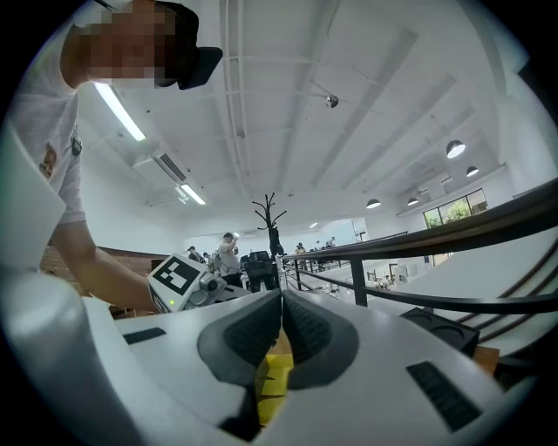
Looking at this photo, what's the depth of the point at <308, 121>? I need it in cm. Answer in JSON.
Answer:
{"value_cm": 266}
Need the camera-distance difference: the point at <292, 224> minus the point at <253, 280>. I need it in cm. Answer in JSON.
Answer:
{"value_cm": 325}
If I'm looking through this camera, how far away is the point at <285, 154>? I need it in cm. Answer in JSON.
Answer:
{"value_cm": 370}
Pick the nearer of the point at <200, 128> and the point at <330, 187>. Answer in JSON.
Answer:
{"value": "point at <200, 128>"}
Has the point at <304, 159> got more than 900 cm of space between it and the camera? Answer in JSON.
Answer:
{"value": false}
